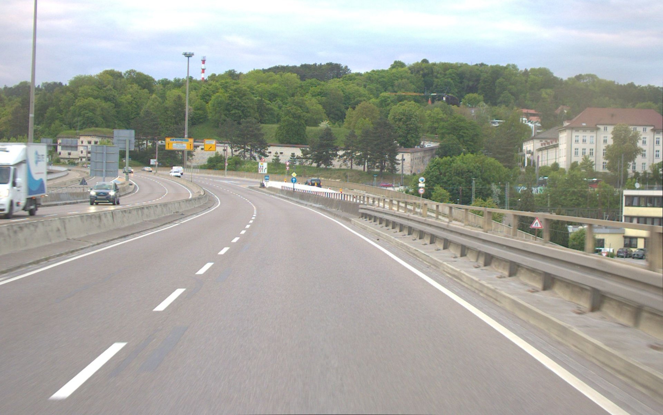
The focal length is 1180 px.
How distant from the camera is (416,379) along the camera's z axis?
373 inches

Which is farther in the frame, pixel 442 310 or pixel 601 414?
pixel 442 310

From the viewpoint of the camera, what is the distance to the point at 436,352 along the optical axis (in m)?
11.0

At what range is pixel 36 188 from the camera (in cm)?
4862

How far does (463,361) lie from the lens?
34.8 ft

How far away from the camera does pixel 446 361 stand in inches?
412

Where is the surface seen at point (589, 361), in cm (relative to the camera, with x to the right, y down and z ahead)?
(231, 139, 1048)

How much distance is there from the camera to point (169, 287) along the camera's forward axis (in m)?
17.9

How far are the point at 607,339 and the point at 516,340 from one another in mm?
1392

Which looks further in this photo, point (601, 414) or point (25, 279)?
point (25, 279)

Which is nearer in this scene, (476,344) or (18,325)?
(476,344)

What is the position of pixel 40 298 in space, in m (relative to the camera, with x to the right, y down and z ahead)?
(-3.93, 1.28, 16.07)

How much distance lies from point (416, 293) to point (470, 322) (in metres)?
3.76

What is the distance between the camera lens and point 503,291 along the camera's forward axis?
15598 mm

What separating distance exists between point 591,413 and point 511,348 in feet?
10.6

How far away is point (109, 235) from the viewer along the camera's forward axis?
33.2 metres

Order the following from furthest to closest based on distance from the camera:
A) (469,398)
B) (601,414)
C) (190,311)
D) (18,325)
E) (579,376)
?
(190,311)
(18,325)
(579,376)
(469,398)
(601,414)

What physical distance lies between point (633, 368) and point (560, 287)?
578 cm

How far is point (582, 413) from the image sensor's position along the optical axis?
8.13 m

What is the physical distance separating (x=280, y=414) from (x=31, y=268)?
1424 centimetres

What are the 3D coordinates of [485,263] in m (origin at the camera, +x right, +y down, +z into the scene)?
(2.82, 1.08, 21.41)

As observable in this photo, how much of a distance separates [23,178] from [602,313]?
128 feet

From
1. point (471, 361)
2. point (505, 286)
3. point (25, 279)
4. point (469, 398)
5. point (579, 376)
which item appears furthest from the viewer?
point (25, 279)
